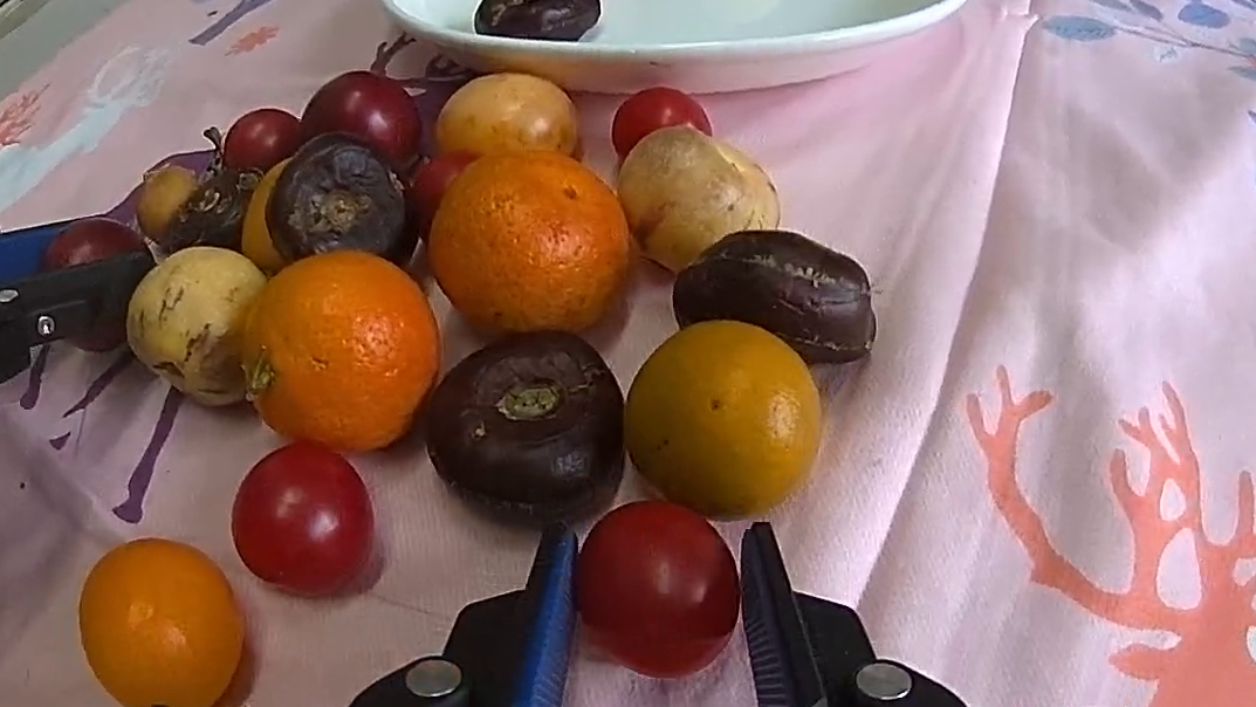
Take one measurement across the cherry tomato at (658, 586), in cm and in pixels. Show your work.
Real span ≈ 2.8 cm
Edge pixels: (622, 665), (693, 513)
Span in the image = √((693 − 622)² + (665 − 513)²) = 168 px
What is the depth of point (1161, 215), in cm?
18.5
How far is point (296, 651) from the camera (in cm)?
12.5
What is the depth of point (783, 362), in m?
0.128
